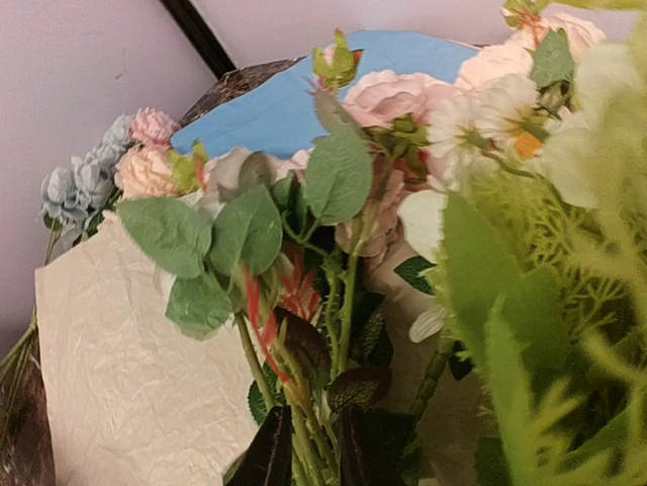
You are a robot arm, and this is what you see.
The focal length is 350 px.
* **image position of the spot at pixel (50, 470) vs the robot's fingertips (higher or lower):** Lower.
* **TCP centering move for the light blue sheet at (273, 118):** Left: 38 mm / up: 60 mm.
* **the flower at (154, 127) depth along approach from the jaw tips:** 273 mm.
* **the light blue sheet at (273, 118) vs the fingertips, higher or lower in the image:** Higher.
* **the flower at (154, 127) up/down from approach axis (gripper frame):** Up: 59 mm.
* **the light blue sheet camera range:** 296 mm.
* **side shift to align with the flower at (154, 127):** Left: 166 mm.
